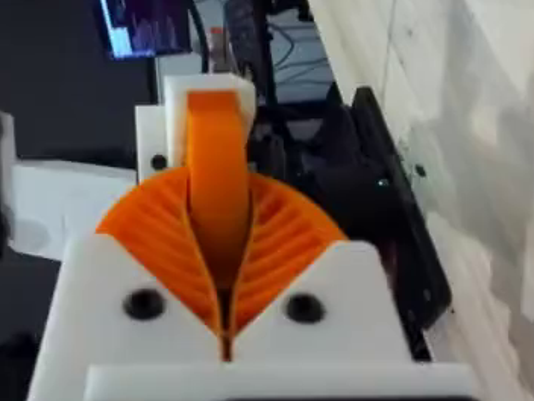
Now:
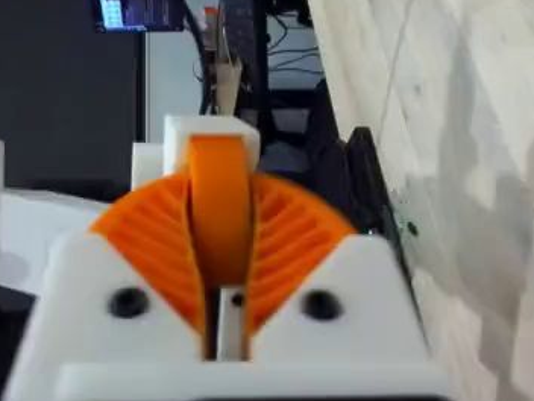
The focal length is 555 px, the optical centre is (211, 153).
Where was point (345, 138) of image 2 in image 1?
[348, 102]
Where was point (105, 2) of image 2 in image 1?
[113, 31]
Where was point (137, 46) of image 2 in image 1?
[147, 72]
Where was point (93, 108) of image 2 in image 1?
[109, 136]
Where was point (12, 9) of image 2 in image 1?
[24, 48]
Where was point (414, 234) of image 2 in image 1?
[423, 175]
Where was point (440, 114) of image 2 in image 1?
[434, 52]
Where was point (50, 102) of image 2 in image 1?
[67, 134]
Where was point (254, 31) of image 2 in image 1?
[255, 28]
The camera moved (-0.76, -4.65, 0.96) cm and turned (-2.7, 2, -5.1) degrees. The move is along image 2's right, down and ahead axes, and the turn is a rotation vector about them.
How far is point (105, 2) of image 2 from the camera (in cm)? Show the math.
Same point in image 1: (113, 31)
Lens distortion: small
With the camera's turn undone = (113, 31) rotated by (2.7, -2, 5.1) degrees = (104, -7)
Disparity in y = -7 - 2 = -9 px, too small to triangulate
Depth ≈ 233.5 cm
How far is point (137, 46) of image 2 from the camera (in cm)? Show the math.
Same point in image 1: (147, 72)
Lens distortion: small
With the camera's turn undone = (147, 72) rotated by (2.7, -2, 5.1) degrees = (135, 38)
Disparity in y = 38 - 46 = -8 px, too small to triangulate
Depth ≈ 302.1 cm
